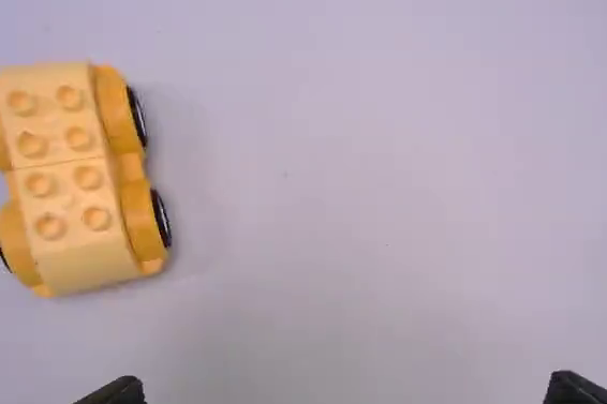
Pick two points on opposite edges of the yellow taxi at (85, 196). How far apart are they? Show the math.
Actual size: about 9.1 cm
Endpoints: (85, 62), (85, 290)
Size in the image = 290 - 62 = 228 px
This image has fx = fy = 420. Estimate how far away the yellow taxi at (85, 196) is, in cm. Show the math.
Depth = focal length * actual size / size in the image = 420 * 9.1 / 228 = 16.8 cm
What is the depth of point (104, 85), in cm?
17.1
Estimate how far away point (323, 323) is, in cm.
21.9
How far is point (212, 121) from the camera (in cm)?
21.4
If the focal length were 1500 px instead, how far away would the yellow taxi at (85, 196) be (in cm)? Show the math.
Depth = focal length * actual size / size in the image = 1500 * 9.1 / 228 = 59.9 cm
